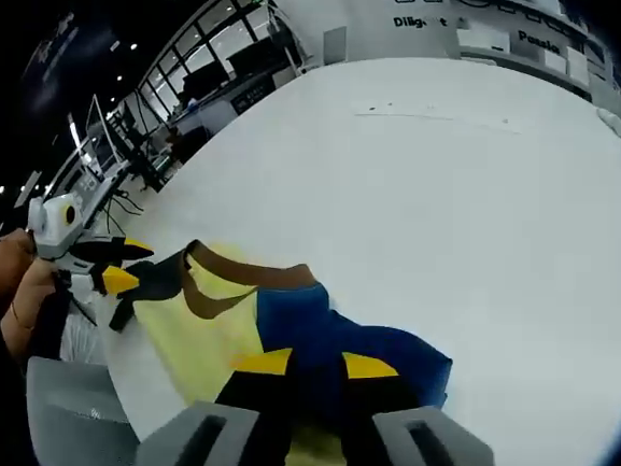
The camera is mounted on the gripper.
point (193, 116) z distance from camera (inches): 76.3
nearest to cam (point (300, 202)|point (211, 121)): point (300, 202)
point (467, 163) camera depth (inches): 7.8
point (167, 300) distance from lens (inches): 7.5
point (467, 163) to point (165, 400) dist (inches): 15.8
